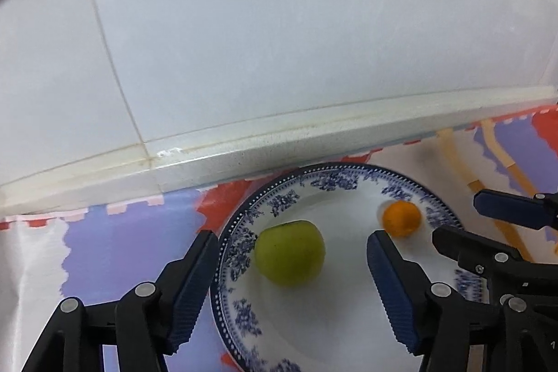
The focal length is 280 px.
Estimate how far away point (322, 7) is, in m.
0.184
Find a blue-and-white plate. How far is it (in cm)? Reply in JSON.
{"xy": [317, 344], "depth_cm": 16.7}
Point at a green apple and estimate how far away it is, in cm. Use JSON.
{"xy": [289, 251], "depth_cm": 17.6}
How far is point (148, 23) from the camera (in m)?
0.153
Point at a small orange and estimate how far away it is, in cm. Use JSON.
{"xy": [401, 218], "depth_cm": 21.5}
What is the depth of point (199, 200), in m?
0.246
